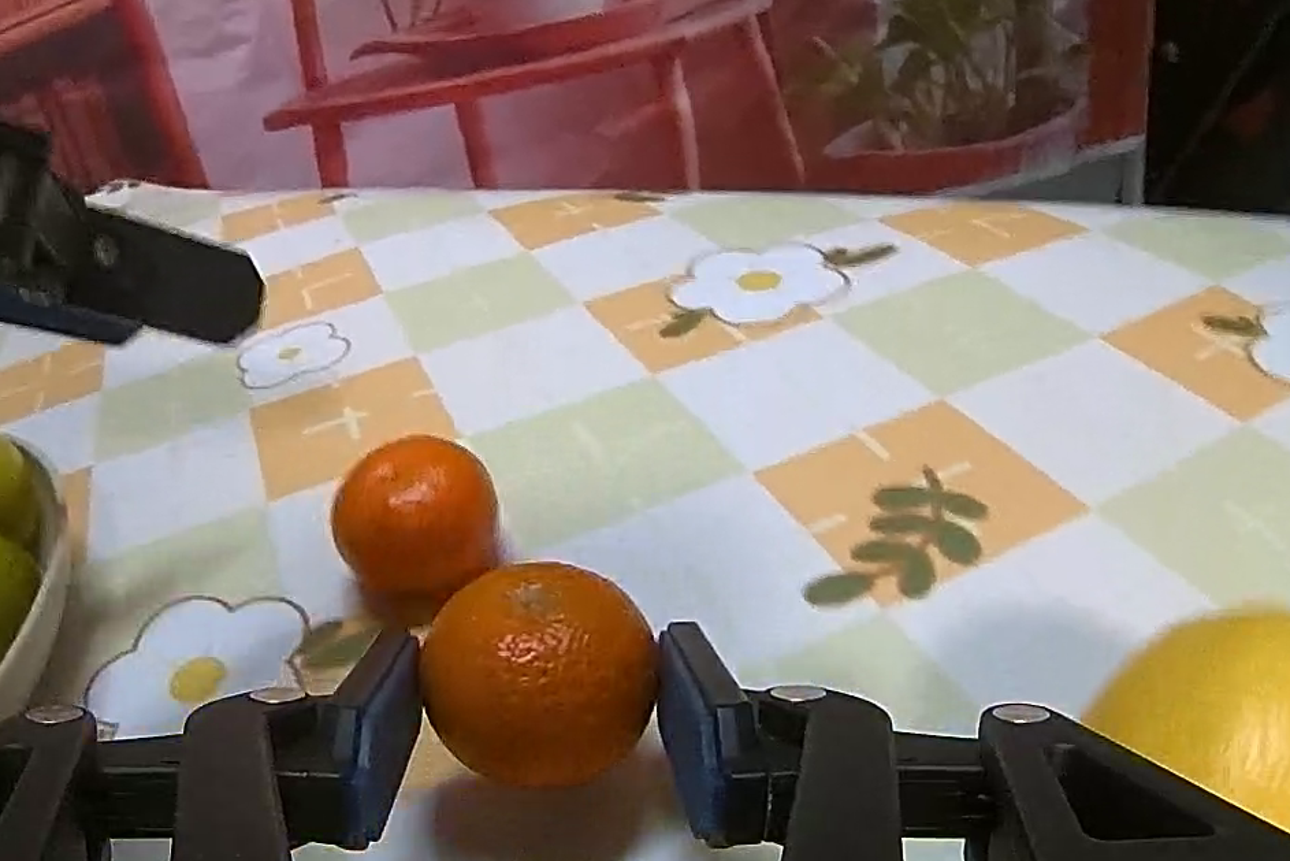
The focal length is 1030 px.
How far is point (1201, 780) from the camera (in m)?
0.092
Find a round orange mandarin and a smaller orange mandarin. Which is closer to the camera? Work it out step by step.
Round orange mandarin: pixel (536, 674), depth ≈ 13.5 cm
Smaller orange mandarin: pixel (415, 513), depth ≈ 21.1 cm
Compare the depths: 13.5 < 21.1
Answer: round orange mandarin
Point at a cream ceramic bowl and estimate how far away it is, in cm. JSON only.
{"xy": [41, 630], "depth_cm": 19.9}
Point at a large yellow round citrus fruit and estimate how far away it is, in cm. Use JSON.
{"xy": [1271, 733], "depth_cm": 9.1}
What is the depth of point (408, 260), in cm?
39.0
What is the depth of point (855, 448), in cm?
23.5
